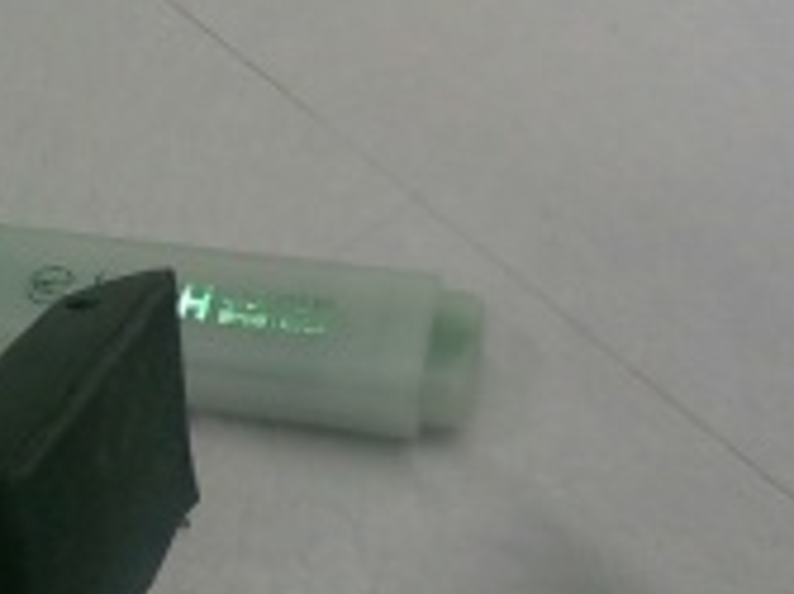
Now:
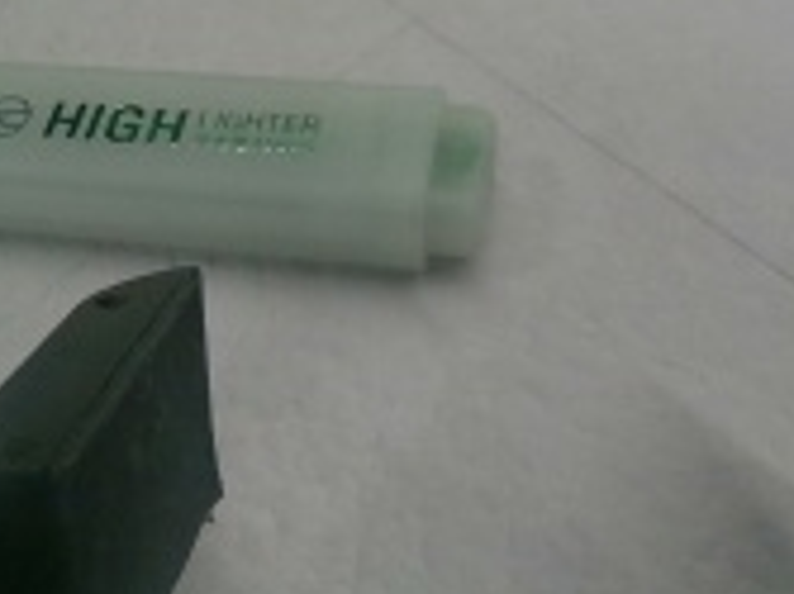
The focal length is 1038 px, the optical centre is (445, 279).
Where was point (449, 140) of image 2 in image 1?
[443, 322]
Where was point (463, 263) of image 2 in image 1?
[452, 432]
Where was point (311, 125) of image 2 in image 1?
[323, 307]
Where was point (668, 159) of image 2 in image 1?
[635, 338]
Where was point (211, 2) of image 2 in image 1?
[233, 172]
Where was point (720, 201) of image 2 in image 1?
[680, 380]
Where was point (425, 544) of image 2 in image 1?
out of view
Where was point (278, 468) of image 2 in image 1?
out of view
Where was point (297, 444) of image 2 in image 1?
out of view
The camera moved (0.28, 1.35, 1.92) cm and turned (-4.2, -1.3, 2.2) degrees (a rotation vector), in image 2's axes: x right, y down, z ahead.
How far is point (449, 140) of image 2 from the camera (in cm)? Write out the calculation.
In image 1: (443, 322)
Lens distortion: small
Without the rotation = (443, 322) rotated by (4.2, 1.3, -2.2) degrees = (467, 245)
Parallax in y = 245 - 140 = 105 px
Pixels from centre = 245 - 279 = -34 px
Depth = (focal length · move down - pixels from centre · move ahead) / parallax = (1038 · 1.35 - (-34) · 1.92) / 105 = (1401.3 - (-65.28)) / 105 = 1466.58 / 105 = 14.0 cm
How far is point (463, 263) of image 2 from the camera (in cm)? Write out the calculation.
In image 1: (452, 432)
Lens distortion: small
Without the rotation = (452, 432) rotated by (4.2, 1.3, -2.2) degrees = (480, 354)
Parallax in y = 354 - 263 = 91 px
Pixels from centre = 354 - 279 = 75 px
Depth = (focal length · move down - pixels from centre · move ahead) / parallax = (1038 · 1.35 - 75 · 1.92) / 91 = (1401.3 - 144) / 91 = 1257.3 / 91 = 13.8 cm
